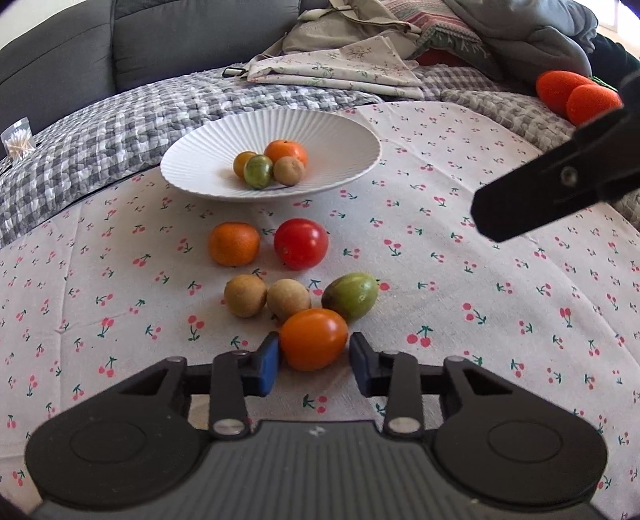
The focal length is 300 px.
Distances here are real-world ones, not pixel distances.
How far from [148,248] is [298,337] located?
17.3 centimetres

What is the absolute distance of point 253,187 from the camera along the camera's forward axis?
25.1 cm

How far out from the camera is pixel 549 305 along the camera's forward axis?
17.6 centimetres

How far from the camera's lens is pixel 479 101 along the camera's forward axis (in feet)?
1.34

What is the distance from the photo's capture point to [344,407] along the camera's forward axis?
0.14 metres

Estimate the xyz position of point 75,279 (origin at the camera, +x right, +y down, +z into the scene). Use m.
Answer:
(-0.223, 0.009, 0.210)

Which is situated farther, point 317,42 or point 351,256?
point 317,42

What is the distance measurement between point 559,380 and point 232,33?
3.152 ft

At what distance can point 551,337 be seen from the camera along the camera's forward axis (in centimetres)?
15.9

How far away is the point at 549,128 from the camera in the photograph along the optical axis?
0.32 meters

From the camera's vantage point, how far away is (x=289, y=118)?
337mm

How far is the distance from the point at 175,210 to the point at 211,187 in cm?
5.6

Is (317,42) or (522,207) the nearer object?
(522,207)

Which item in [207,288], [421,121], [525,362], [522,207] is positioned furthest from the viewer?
[421,121]

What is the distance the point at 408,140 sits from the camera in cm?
36.3

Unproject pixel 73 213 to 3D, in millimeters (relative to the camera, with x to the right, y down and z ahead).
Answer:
(-308, -70, 280)

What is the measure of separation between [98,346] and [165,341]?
5.9cm

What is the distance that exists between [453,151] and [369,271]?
0.25m

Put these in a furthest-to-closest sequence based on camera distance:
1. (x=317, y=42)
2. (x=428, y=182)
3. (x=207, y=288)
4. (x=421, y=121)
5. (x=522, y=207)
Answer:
(x=317, y=42)
(x=421, y=121)
(x=428, y=182)
(x=207, y=288)
(x=522, y=207)

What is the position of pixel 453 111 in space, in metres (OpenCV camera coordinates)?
(0.231, -0.266, 0.413)

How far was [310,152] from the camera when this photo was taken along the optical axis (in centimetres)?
30.9

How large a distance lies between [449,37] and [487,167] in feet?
1.56
